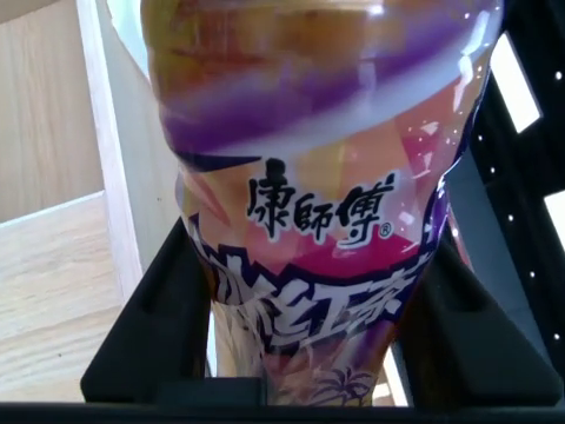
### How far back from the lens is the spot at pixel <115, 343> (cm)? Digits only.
7

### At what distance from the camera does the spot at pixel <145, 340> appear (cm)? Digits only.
7

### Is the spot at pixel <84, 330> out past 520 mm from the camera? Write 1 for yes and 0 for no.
0

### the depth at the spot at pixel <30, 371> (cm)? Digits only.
27

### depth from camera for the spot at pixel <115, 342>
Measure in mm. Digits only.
70

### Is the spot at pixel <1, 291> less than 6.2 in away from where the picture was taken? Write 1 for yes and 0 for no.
0

